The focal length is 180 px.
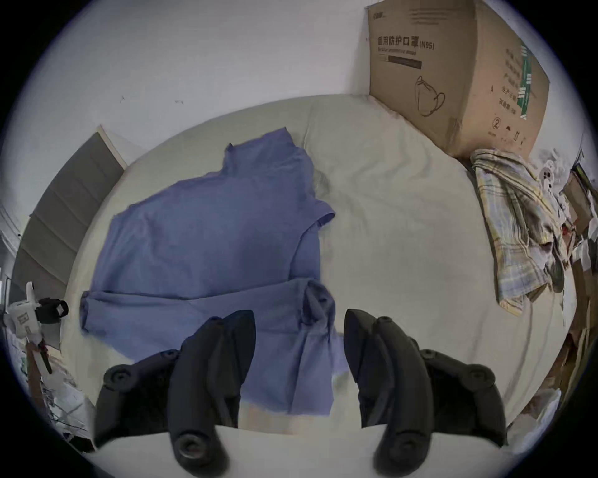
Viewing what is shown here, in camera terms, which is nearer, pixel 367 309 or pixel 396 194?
pixel 367 309

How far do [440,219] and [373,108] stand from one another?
20.62 inches

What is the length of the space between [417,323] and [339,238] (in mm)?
140

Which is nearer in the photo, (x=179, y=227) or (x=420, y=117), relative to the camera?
(x=179, y=227)

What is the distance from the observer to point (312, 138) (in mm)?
369

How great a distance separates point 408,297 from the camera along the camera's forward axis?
0.168 m

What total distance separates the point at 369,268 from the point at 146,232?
1.330 ft

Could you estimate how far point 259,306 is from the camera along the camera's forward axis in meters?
0.181

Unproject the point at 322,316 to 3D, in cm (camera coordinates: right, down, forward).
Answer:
(2.3, 7.7, 16.4)

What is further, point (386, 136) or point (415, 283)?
point (386, 136)

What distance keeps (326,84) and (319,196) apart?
2.439 feet

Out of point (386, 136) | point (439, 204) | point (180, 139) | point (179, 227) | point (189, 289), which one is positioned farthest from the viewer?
point (180, 139)

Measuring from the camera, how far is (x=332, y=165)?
0.303m

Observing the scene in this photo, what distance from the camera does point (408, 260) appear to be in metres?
0.192

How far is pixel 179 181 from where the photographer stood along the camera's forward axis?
0.353 metres

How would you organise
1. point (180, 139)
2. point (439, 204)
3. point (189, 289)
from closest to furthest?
point (189, 289), point (439, 204), point (180, 139)

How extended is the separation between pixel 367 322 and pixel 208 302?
0.192 m

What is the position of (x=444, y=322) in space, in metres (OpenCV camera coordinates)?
(0.168, 0.095, 0.143)

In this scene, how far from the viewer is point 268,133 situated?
1.262 ft

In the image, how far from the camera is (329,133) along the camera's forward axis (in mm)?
379

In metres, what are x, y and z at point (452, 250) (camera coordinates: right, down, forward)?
(0.215, 0.015, 0.186)

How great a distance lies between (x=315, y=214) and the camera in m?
0.222

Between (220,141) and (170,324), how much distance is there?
50.5 cm
